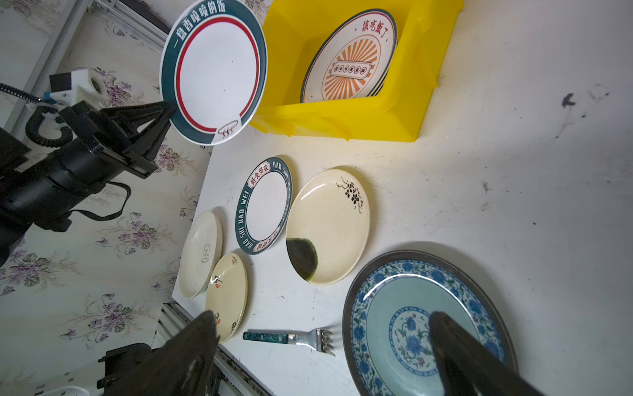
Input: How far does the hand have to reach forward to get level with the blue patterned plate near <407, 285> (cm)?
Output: ~10.5cm
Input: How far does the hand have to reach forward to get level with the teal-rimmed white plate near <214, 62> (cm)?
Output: ~29.3cm
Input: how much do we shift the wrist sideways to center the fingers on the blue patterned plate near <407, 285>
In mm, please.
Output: right by 93mm
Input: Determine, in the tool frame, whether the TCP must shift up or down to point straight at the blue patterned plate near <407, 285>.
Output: down
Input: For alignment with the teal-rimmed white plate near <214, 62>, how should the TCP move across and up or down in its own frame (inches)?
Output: left by 5.7in, up by 4.1in
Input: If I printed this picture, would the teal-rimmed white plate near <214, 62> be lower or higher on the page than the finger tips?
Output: higher
